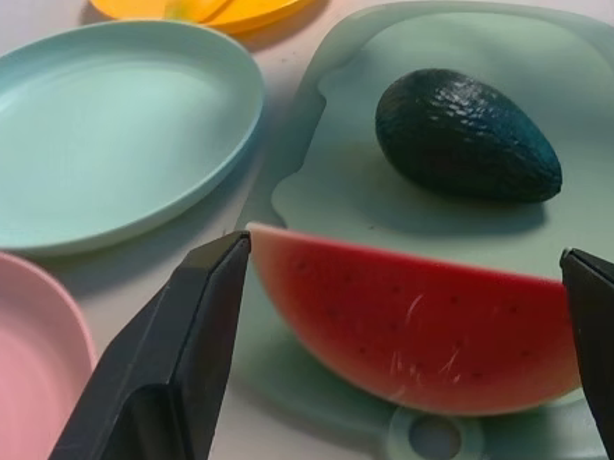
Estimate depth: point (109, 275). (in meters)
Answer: approximately 0.278 meters
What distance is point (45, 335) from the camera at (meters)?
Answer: approximately 0.245 meters
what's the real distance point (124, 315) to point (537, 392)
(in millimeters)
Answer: approximately 183 millimeters
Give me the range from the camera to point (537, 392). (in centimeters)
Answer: approximately 16.9 centimeters
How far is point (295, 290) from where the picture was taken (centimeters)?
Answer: approximately 18.9 centimeters
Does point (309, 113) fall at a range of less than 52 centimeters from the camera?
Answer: yes
